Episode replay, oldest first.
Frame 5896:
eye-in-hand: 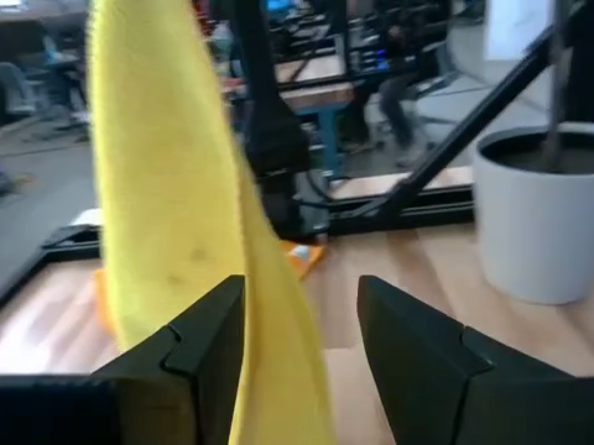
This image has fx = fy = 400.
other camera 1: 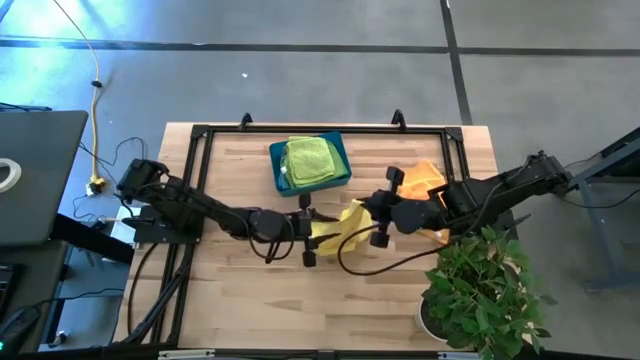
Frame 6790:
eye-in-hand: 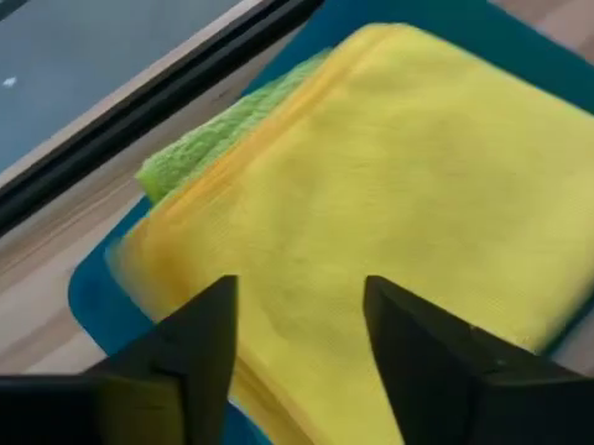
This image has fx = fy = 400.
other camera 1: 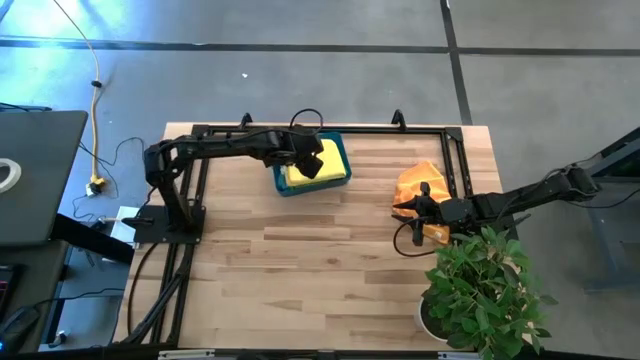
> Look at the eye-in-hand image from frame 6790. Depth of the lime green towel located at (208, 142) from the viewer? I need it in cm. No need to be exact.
The distance from the camera to the lime green towel located at (208, 142) comes out to 22cm.
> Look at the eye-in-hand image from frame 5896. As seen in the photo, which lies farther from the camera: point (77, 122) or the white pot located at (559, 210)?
Of point (77, 122) and the white pot located at (559, 210), the camera is farther from point (77, 122).
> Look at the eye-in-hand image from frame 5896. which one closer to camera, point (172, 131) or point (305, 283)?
Checking point (172, 131) against point (305, 283), the one with less depth is point (172, 131).
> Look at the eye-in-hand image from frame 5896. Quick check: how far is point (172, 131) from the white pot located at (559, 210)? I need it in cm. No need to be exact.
The actual distance between point (172, 131) and the white pot located at (559, 210) is close to 33cm.
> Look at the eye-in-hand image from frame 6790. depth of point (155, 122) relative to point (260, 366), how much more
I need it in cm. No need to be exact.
The distance from the camera to point (155, 122) exceeds that to point (260, 366) by 11cm.
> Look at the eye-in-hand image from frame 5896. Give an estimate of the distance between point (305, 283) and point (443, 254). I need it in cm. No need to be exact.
In the real scene, point (305, 283) and point (443, 254) are separated by 17cm, point to point.
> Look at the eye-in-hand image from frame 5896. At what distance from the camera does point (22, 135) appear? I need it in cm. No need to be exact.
The range from the camera to point (22, 135) is 440cm.
